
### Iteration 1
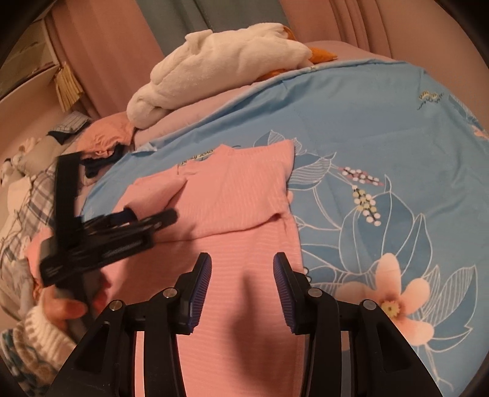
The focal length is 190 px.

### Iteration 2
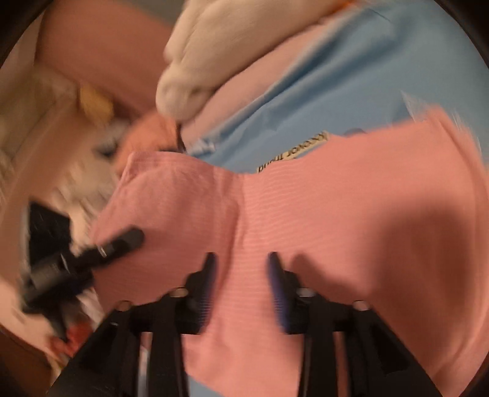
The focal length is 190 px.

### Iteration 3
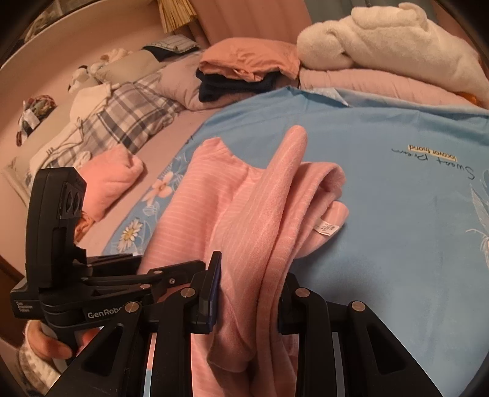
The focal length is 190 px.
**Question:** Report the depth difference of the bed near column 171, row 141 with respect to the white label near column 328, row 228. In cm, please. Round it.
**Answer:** 39 centimeters

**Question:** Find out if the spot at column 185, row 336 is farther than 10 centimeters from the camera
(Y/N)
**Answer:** N

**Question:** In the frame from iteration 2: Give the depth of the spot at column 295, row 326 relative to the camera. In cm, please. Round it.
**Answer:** 7 centimeters

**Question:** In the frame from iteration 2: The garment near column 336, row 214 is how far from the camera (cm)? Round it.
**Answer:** 13 centimeters

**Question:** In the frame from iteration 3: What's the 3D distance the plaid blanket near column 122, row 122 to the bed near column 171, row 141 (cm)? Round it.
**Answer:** 26 centimeters

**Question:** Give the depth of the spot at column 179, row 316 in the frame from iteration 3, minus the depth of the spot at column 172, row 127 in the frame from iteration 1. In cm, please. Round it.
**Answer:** -41 centimeters

